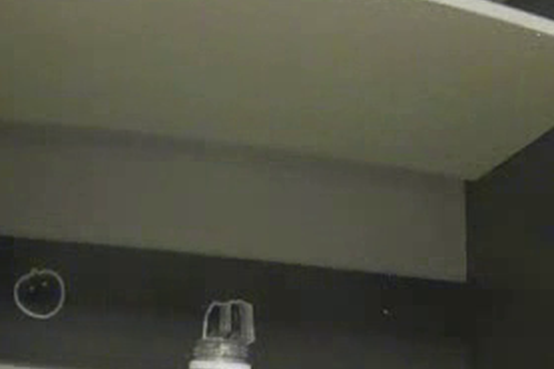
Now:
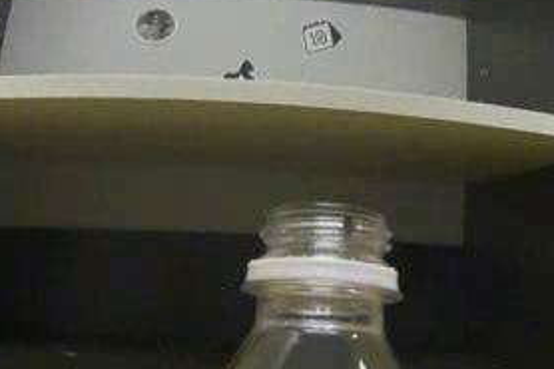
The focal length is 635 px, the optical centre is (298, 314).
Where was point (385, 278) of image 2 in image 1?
moved
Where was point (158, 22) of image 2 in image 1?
out of view
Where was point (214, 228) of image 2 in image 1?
out of view
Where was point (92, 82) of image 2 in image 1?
out of view
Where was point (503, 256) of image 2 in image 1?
out of view
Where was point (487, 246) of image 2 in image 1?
out of view
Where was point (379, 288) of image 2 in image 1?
moved
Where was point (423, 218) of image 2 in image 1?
out of view
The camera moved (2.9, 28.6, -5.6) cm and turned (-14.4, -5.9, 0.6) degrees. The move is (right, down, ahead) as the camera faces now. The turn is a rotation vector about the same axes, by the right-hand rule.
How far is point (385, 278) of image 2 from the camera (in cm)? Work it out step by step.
Same point in image 1: it moved, so can't triangulate
Depth ≈ 11.5 cm
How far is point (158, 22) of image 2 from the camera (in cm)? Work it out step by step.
Same point in image 1: out of view, so can't triangulate
Depth ≈ 53.7 cm
